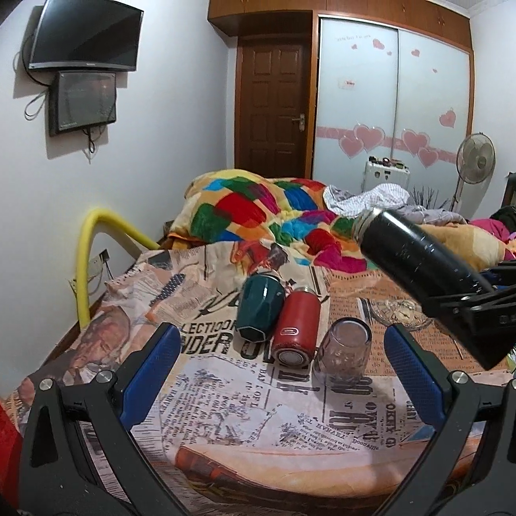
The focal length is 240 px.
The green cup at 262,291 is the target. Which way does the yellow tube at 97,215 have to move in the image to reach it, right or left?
right
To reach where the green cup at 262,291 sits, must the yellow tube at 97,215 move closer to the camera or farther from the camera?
closer
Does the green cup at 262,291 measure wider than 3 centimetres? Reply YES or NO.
YES
